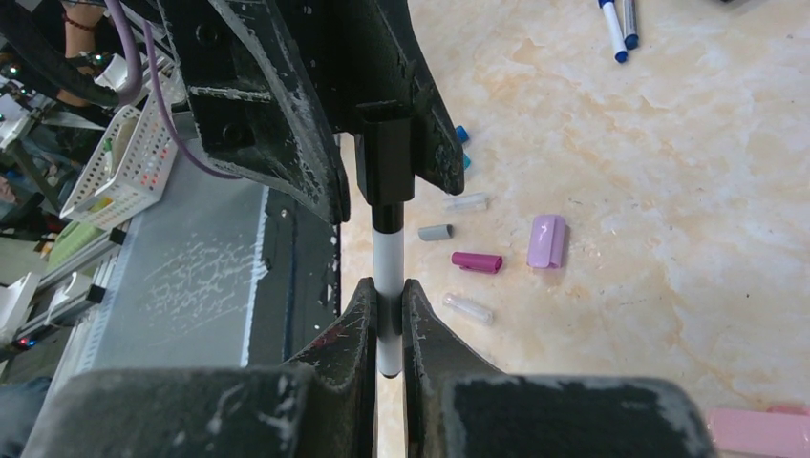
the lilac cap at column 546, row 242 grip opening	2 cm
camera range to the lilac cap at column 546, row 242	29 cm
